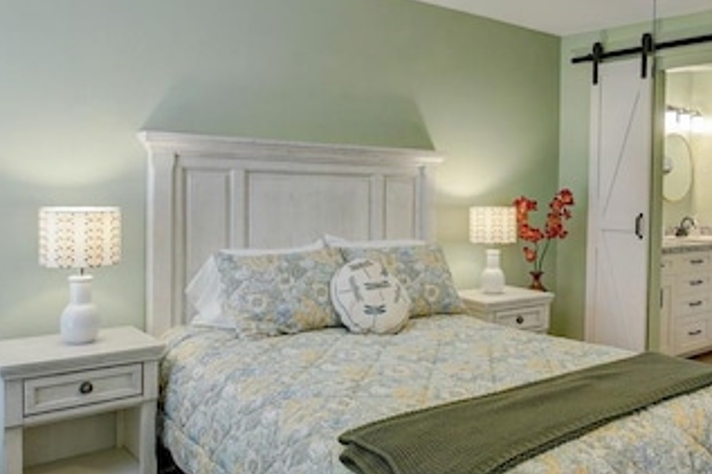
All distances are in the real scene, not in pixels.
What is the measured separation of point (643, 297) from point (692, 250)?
92 cm

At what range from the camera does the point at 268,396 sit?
89.6 inches

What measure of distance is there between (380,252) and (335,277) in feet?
1.25

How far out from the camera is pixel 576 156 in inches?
187

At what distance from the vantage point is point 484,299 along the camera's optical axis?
156 inches

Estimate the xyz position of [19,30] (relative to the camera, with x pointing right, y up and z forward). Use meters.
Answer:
(-1.36, 0.86, 2.99)

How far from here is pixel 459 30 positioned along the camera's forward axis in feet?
14.0

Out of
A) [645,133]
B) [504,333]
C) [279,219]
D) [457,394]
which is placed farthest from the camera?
[645,133]

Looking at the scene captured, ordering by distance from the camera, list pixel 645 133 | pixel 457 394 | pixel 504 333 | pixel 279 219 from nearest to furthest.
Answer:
pixel 457 394 → pixel 504 333 → pixel 279 219 → pixel 645 133

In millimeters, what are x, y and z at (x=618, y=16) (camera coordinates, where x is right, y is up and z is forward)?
(1722, 1439, 4175)

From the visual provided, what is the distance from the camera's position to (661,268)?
4526mm

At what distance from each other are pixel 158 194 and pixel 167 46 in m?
0.70

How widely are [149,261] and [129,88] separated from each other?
0.79m

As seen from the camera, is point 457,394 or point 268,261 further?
point 268,261

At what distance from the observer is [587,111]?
183 inches

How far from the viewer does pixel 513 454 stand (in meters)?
1.66

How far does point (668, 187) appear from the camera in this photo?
19.3ft

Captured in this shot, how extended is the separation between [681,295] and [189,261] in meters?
3.57

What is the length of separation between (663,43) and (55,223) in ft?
11.8

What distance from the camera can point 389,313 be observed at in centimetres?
305

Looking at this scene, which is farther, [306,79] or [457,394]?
[306,79]

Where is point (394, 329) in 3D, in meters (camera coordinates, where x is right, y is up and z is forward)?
(0.19, -0.40, 3.05)

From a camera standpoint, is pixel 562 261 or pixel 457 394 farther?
pixel 562 261
